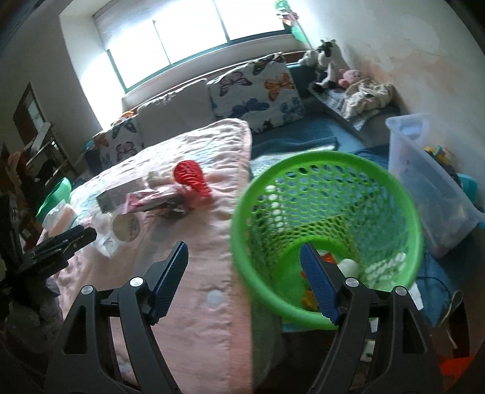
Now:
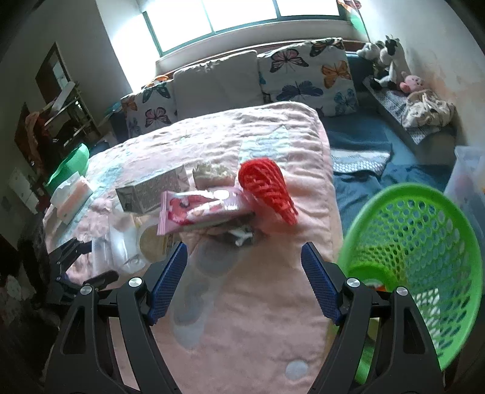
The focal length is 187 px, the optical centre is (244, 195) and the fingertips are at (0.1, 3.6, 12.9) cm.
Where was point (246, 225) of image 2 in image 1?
[180, 205]
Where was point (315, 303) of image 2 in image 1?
[223, 245]
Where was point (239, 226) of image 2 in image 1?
[175, 206]
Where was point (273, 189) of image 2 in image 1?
[190, 176]
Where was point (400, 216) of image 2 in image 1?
[310, 183]
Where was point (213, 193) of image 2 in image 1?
[159, 188]
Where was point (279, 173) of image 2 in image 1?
[198, 166]
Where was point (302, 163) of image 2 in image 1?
[223, 161]
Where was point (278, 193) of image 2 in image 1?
[194, 178]
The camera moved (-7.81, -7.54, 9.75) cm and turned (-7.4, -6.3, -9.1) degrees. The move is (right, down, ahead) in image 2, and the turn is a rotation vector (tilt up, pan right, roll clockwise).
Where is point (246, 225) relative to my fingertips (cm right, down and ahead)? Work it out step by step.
Same point in image 1: (180, 205)
Lens distortion: small
With the camera's turn undone = (180, 205) rotated by (7.4, 6.3, 9.1) degrees = (203, 173)
Parallax in y = 173 - 225 = -52 px
Pixels from centre = 173 - 195 = -22 px
Depth = (focal length * move down - pixels from centre * move ahead) / parallax = (187 * (-7.54) - (-22) * 9.75) / (-52) = (-1409.98 - (-214.5)) / (-52) = -1195.48 / (-52) = 23.0 cm
Right of the camera = (x - centre x) * depth / focal length = (246 - 244) * 23.0 / 187 = 0.2 cm
Down from the camera = (y - centre y) * depth / focal length = (225 - 195) * 23.0 / 187 = 3.7 cm
From the fingertips = (right, down, depth) - fingertips = (0.2, 3.7, 23.0) - (0.1, 3.6, 12.9) = (0.1, 0.1, 10.1) cm
Would the fingertips close on that exact spot? no
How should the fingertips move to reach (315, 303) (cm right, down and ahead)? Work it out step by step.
Same point in image 1: (223, 245)
Lens distortion: too large to triangulate
Estimated depth: about 15.0 cm
Right of the camera: about 6.9 cm
Down from the camera: about 10.5 cm
From the fingertips = (right, down, depth) - fingertips = (6.9, 10.5, 15.0) - (0.1, 3.6, 12.9) = (6.8, 6.9, 2.1) cm
Would the fingertips close on that exact spot? no
